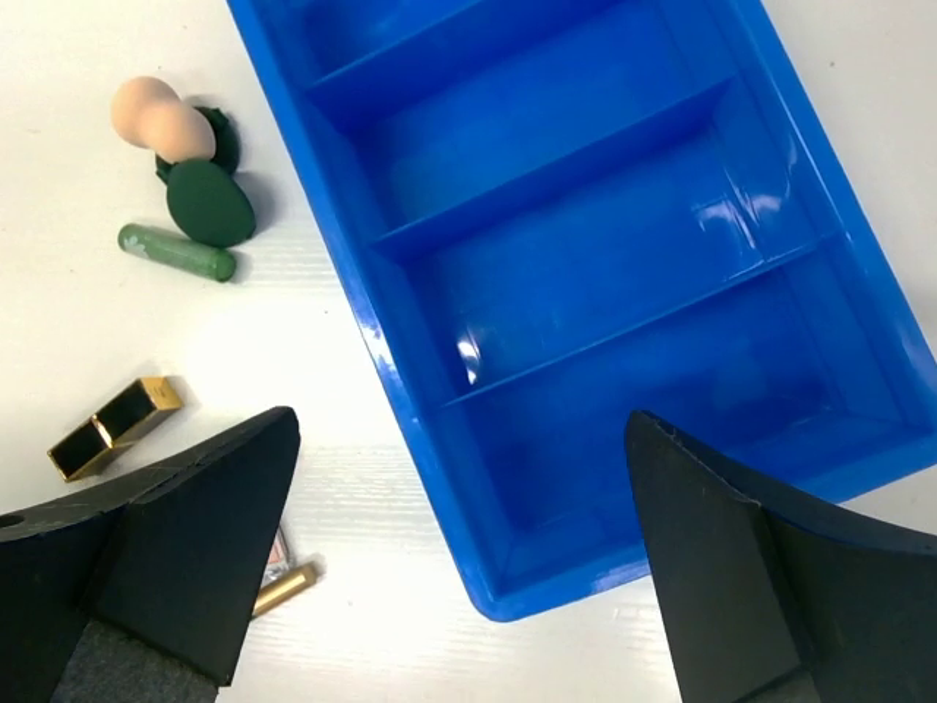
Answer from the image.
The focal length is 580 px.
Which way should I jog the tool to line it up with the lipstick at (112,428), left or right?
left

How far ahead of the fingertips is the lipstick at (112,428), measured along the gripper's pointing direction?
3.6 in

